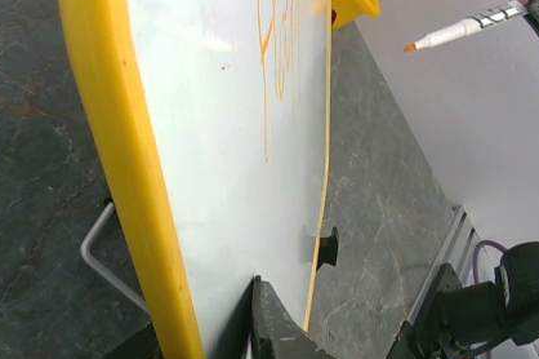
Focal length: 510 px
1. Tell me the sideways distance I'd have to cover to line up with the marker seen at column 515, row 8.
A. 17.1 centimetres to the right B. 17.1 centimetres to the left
A.
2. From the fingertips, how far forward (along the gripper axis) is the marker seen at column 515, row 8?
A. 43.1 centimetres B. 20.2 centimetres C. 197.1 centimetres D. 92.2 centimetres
B.
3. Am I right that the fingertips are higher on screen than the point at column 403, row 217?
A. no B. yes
A.
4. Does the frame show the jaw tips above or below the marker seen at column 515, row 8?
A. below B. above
A.
